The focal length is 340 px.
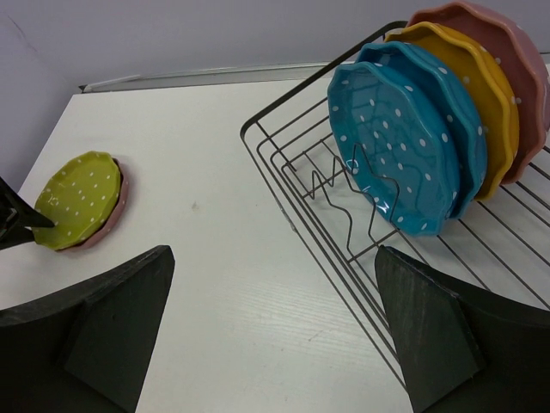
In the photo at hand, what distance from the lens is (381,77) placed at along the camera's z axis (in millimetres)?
281

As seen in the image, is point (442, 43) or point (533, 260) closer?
point (442, 43)

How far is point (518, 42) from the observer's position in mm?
258

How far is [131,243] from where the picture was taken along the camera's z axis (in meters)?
0.556

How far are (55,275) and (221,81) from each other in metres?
0.468

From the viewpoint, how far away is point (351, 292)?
1.300 feet

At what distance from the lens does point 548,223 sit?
0.359m

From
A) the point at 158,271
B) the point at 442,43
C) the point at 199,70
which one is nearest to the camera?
the point at 158,271

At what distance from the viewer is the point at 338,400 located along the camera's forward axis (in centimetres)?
35.7

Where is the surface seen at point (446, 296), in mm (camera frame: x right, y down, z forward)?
(44, 23, 85)

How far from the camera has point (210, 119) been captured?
0.619 meters

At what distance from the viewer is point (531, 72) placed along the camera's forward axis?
0.257 meters

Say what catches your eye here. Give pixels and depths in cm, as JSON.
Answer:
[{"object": "reddish plate", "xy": [516, 56], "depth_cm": 26.3}, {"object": "orange plate", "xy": [498, 95], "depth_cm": 25.8}]

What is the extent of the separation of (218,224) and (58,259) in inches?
12.69

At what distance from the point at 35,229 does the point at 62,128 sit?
11.90 inches

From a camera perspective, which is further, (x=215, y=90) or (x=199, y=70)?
(x=199, y=70)

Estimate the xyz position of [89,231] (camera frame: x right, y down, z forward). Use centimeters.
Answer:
(-30.1, 4.4, 55.6)

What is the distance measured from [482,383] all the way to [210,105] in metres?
0.628
